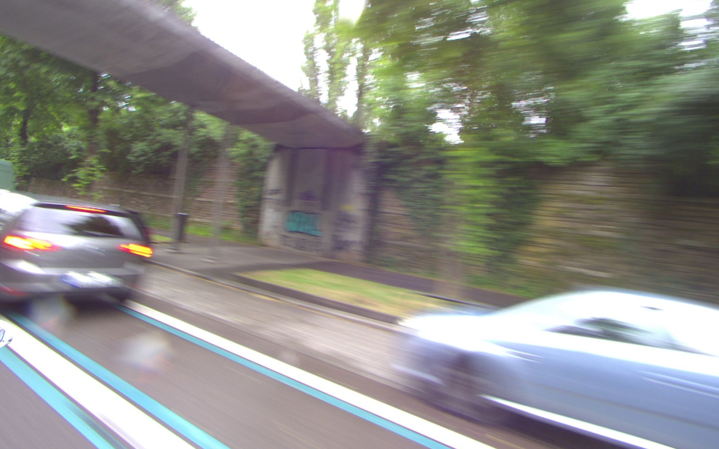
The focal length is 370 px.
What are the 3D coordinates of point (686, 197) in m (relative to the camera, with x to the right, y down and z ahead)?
(9.15, -1.01, 10.38)

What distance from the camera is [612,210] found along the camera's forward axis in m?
10.5

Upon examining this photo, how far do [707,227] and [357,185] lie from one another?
10404 mm

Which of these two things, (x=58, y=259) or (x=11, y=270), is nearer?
(x=11, y=270)

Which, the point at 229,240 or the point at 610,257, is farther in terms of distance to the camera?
the point at 229,240

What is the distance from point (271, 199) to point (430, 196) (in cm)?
754

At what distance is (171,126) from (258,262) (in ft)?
43.9

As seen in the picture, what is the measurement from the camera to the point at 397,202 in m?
14.0

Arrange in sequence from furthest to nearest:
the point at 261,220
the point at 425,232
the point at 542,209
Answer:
1. the point at 261,220
2. the point at 425,232
3. the point at 542,209

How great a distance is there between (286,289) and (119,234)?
3.32 metres

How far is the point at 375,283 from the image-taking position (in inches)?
385

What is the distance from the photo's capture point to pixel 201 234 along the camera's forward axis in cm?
1901

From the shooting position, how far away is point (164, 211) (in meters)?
22.1

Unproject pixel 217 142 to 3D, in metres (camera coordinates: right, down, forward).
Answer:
(-6.75, -4.16, 17.39)

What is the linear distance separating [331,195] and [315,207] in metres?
0.92

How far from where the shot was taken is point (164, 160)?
68.8ft

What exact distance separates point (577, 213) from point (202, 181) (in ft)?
59.9

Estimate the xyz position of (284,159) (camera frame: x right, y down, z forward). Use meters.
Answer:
(-3.46, -3.24, 16.59)

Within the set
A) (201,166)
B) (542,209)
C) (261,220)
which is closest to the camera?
(542,209)

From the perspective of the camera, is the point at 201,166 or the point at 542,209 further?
the point at 201,166

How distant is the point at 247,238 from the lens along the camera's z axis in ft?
57.2

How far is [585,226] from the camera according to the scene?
10.7 metres

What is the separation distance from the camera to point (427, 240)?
13.2 m
